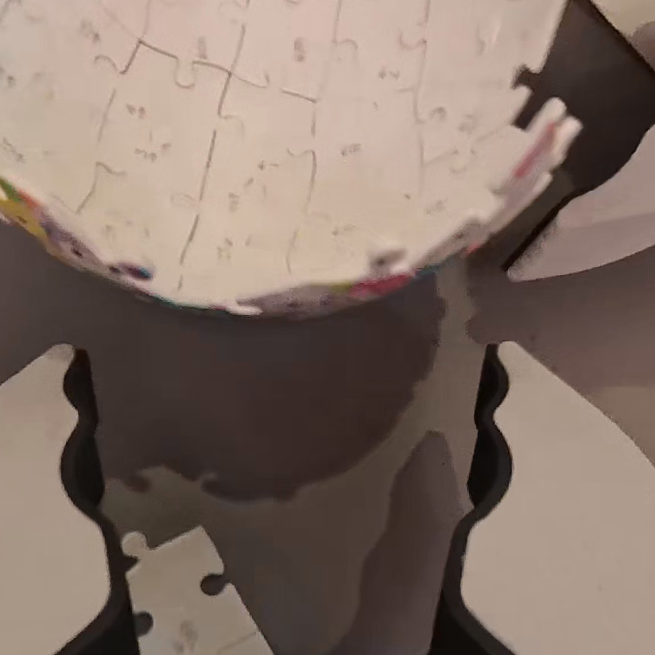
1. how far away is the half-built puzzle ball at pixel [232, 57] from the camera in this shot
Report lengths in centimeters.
16.7 cm
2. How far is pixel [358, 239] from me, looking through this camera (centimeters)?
15.6 cm
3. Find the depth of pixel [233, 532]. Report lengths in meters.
0.151 m
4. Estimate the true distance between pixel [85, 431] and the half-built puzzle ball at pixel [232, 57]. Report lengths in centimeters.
11.0 cm
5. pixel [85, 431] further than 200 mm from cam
no
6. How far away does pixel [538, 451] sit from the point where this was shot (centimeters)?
9.4 cm
